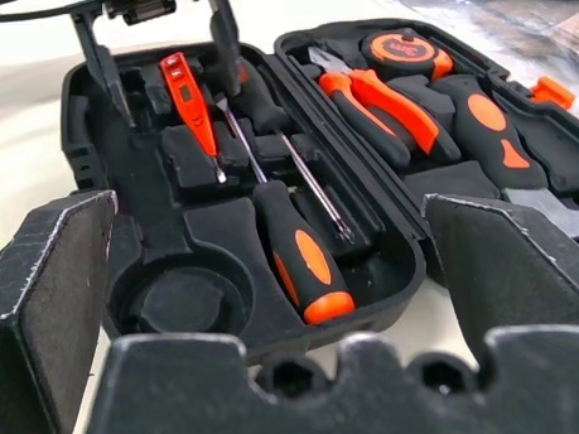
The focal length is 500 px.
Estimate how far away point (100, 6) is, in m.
0.288
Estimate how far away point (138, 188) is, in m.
0.277
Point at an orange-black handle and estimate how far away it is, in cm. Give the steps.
Position in the image: (309, 271)
Endpoints: (275, 263), (319, 241)
Size in the image = √((319 − 275)² + (263 − 241)²) = 49 px
Actual size ≈ 2.3 cm
Depth = focal length × actual size ÷ size in the image = 500 × 2.3 ÷ 49 = 23.5 cm
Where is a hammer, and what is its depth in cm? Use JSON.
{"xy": [483, 133], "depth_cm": 28.9}
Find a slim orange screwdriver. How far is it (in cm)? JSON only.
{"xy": [186, 93], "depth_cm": 30.8}
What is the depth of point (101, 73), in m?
0.295
